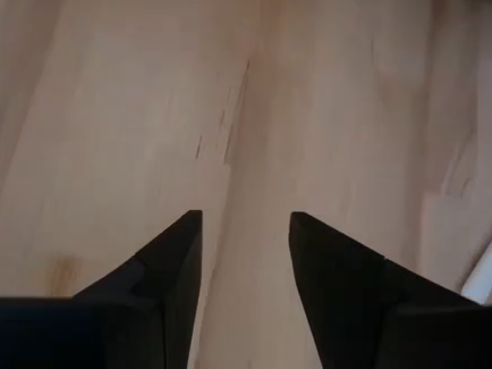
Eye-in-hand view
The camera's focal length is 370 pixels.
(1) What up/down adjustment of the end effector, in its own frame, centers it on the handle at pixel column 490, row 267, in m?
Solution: down 0.093 m
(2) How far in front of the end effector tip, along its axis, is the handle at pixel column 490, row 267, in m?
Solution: 0.115 m
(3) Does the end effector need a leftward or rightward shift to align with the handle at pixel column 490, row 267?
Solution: right
